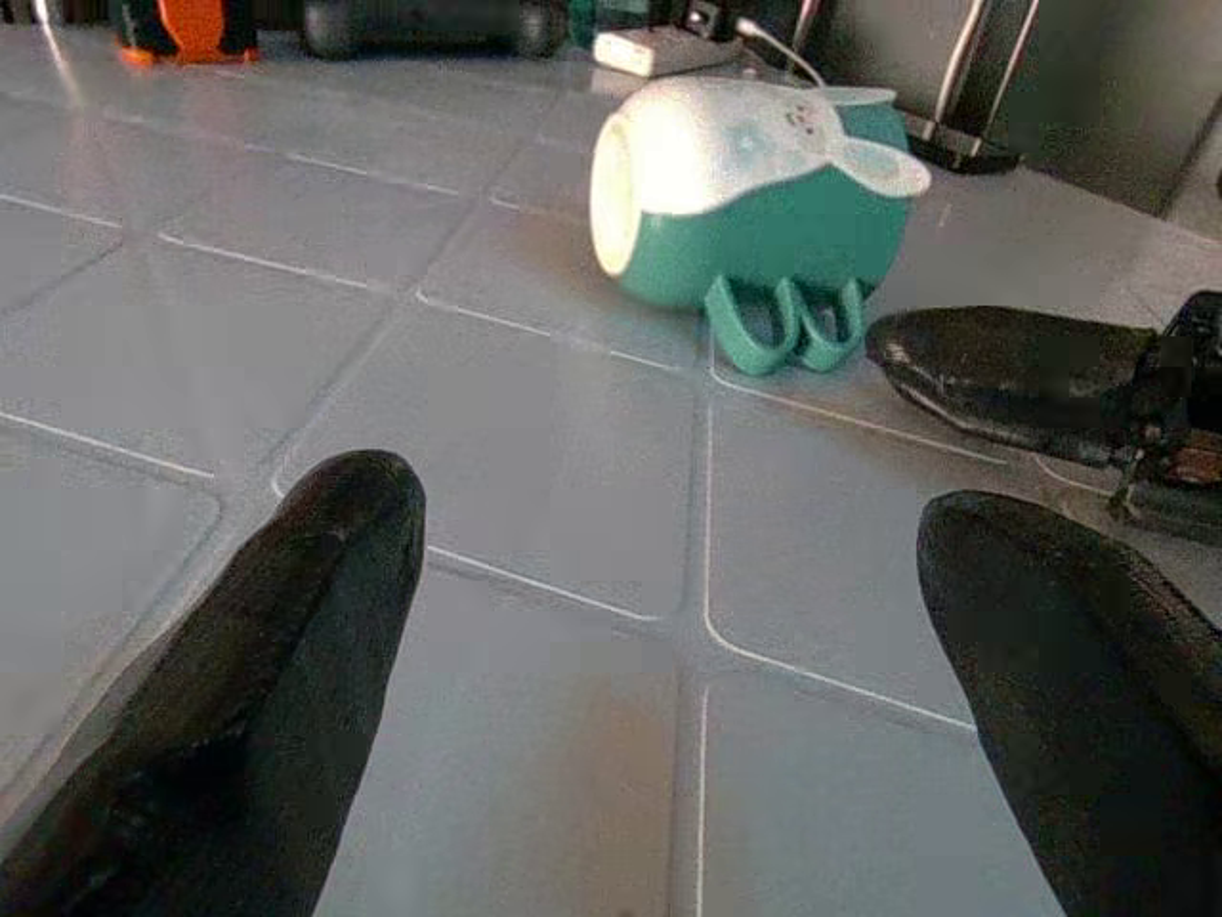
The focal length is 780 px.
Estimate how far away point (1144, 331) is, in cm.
21.2
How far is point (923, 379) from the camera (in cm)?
22.3
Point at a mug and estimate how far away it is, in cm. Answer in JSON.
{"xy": [749, 186], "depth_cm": 24.2}
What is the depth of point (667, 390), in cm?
24.5
